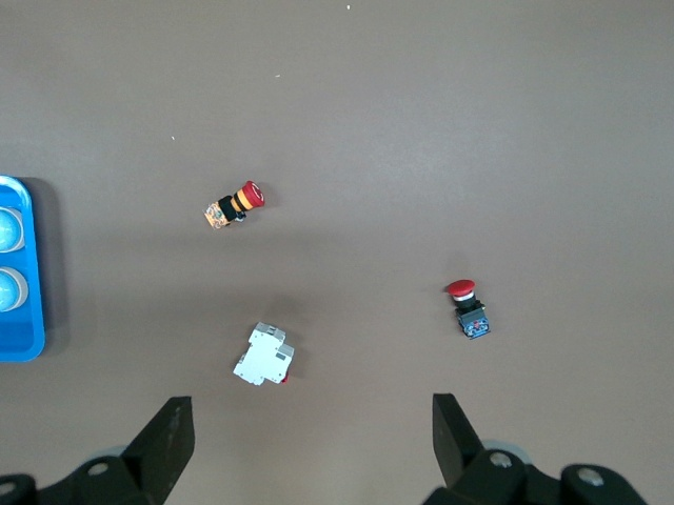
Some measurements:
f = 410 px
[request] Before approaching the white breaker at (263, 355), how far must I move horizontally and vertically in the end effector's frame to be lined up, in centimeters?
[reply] Left by 9.1 centimeters; down by 12.7 centimeters
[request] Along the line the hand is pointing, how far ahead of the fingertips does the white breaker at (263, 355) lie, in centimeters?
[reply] 39.1 centimeters
